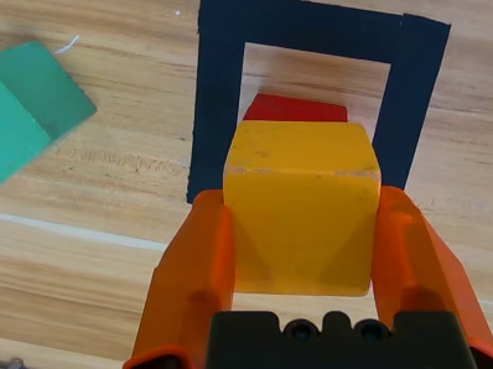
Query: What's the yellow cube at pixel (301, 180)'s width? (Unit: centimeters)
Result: I'd say 3.9 cm.
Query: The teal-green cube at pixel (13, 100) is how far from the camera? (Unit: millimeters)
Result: Around 184 mm.
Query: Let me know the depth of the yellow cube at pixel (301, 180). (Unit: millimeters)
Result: 125 mm or so.
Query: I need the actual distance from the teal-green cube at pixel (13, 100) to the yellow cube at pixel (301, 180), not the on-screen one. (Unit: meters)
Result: ~0.126 m
